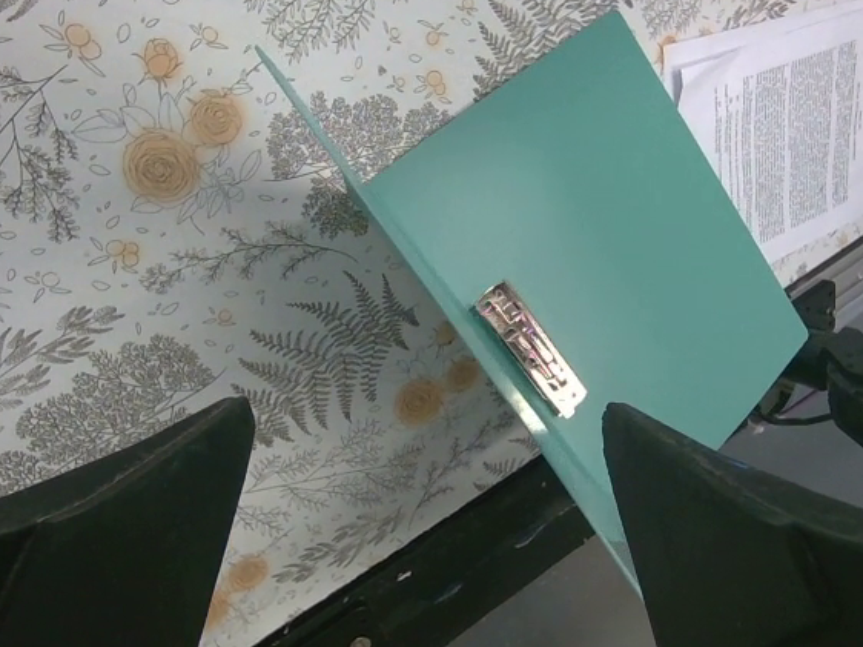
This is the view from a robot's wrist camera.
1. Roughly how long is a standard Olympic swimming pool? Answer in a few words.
About 50 metres
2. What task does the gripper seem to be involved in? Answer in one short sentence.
It seems to be handling an open folder on a table.
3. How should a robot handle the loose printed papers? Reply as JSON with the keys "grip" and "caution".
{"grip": "pinch the stack gently by an edge", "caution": "avoid creasing or tearing the sheets"}
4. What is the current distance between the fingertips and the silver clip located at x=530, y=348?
0.256 m
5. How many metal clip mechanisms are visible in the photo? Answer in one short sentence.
There is one metal clip mechanism.
